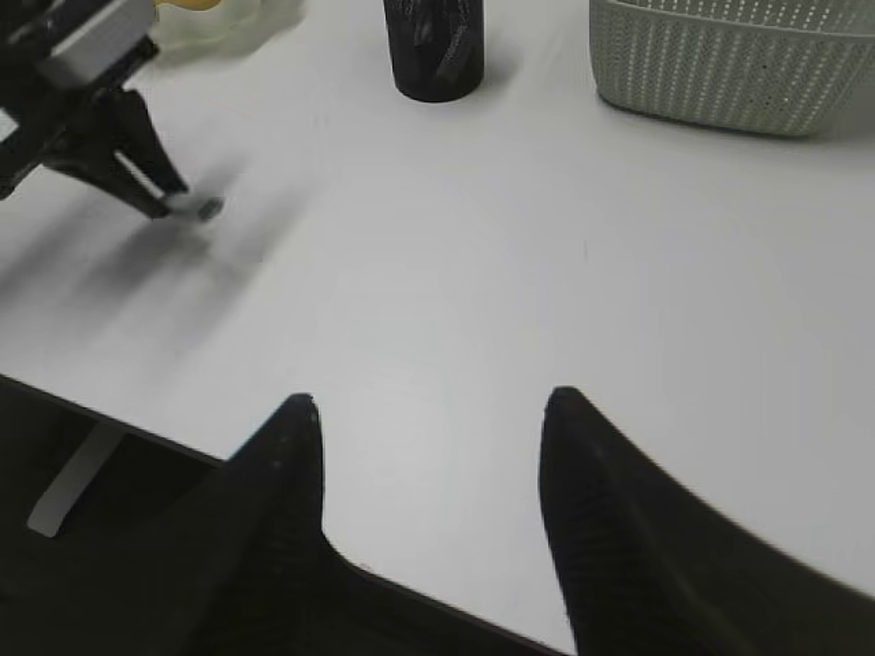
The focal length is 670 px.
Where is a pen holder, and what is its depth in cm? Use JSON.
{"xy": [435, 49], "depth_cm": 49.6}
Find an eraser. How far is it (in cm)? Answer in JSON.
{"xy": [193, 208], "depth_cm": 47.8}
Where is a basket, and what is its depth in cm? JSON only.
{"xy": [740, 60], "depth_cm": 42.7}
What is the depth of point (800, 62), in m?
0.42
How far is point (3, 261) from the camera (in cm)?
46.4
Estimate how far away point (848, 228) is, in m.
0.42
